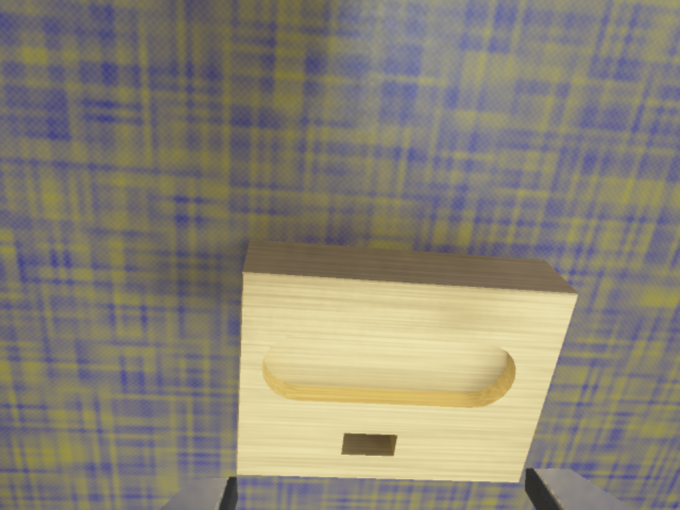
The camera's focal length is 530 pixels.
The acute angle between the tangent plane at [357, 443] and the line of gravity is 0°.
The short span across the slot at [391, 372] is 3 centimeters.
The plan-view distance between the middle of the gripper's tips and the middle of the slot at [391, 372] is 2 centimeters.
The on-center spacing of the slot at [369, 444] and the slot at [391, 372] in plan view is 3 centimeters.
